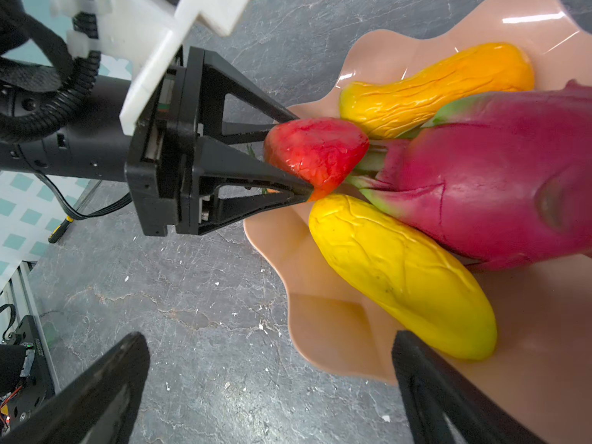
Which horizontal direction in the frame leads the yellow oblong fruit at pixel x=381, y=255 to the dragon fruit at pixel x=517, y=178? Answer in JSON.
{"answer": "right"}
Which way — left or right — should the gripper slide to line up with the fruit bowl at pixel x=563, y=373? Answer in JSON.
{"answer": "right"}
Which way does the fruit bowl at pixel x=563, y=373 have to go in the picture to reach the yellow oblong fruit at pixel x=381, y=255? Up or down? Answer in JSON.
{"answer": "up"}
